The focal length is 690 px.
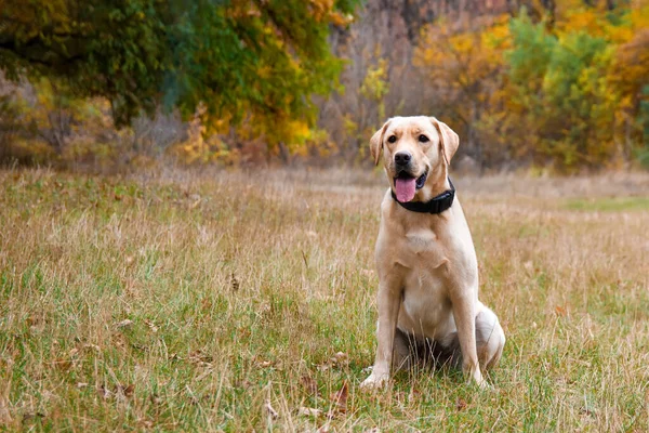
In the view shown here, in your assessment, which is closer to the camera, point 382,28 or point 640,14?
point 640,14

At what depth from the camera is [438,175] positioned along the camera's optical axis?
12.5ft

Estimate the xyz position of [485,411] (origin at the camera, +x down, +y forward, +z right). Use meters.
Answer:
(0.94, 3.34, 0.77)

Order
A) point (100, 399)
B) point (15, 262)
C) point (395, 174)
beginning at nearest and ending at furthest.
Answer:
point (100, 399) → point (395, 174) → point (15, 262)

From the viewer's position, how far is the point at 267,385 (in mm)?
3180

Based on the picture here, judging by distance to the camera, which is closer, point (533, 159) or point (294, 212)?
point (294, 212)

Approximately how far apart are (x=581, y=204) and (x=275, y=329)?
18180mm

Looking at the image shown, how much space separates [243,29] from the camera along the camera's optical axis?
13.3m

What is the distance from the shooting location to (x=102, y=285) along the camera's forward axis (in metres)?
4.66

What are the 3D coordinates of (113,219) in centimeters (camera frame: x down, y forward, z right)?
(2, 628, -192)

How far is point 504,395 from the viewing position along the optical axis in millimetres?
3592

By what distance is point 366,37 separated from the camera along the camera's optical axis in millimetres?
32469

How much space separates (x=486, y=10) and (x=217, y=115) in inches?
1996

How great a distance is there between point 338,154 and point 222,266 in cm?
2450

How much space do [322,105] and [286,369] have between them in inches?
1084

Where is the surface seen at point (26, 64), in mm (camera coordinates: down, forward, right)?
(-2541, 11586, -4983)

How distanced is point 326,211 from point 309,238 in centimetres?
245

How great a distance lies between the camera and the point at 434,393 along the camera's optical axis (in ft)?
11.8

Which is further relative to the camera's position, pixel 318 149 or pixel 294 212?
pixel 318 149

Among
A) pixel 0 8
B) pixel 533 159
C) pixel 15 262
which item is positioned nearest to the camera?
pixel 15 262

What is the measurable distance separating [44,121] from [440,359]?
1489cm

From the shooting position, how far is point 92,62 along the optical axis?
1095cm

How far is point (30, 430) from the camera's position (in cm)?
262
